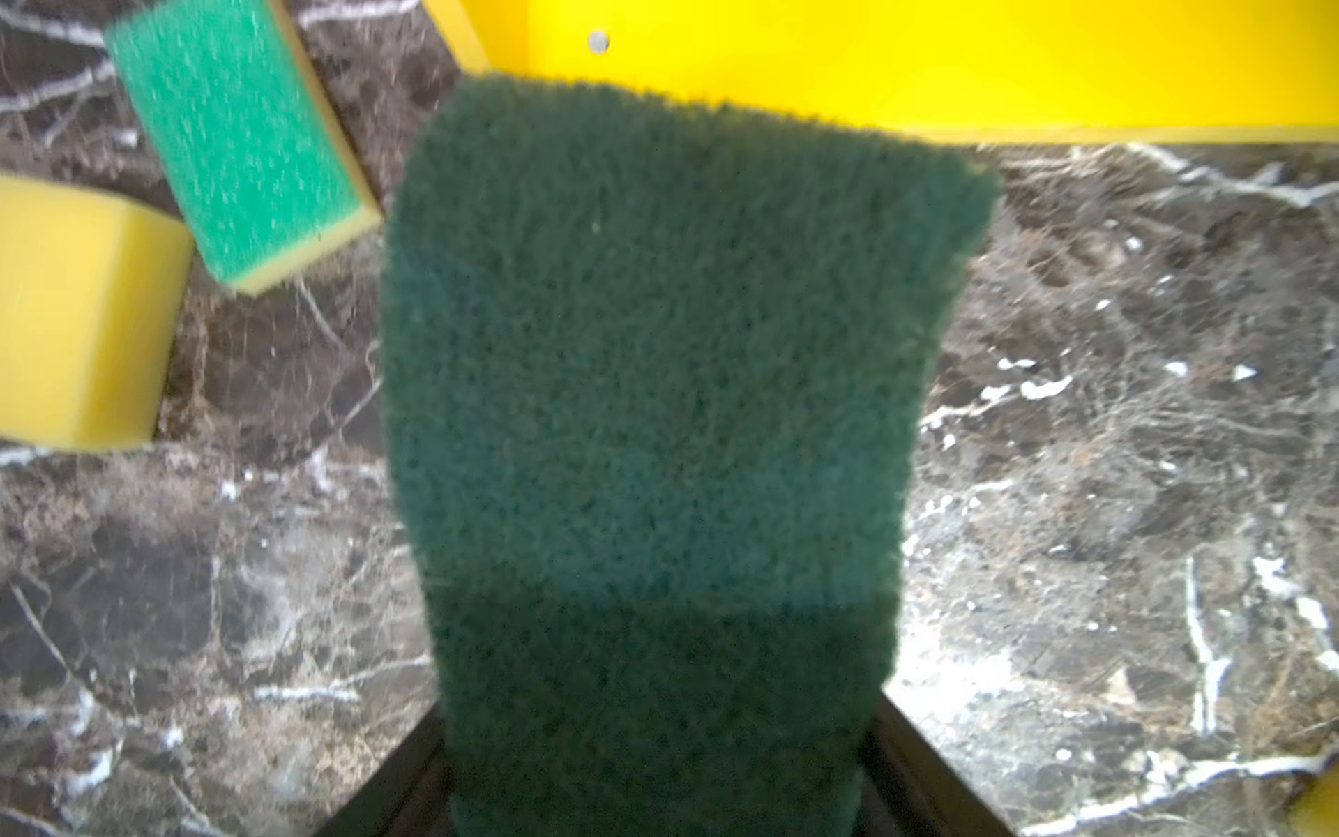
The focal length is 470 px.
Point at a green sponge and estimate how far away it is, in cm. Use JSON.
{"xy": [272, 193], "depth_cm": 19.9}
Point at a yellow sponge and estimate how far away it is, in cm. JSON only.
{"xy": [118, 289], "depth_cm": 19.3}
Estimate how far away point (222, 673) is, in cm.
21.2
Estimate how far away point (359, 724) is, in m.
0.21
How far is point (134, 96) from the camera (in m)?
0.20
